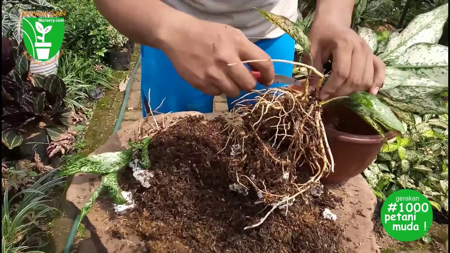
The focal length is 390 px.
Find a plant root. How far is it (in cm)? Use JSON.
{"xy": [278, 143], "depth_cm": 60.7}
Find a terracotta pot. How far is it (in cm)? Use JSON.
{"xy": [350, 142], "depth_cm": 60.4}
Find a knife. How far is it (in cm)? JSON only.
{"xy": [281, 79], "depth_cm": 63.6}
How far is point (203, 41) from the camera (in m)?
0.538
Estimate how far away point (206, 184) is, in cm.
62.9
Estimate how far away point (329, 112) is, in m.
0.689
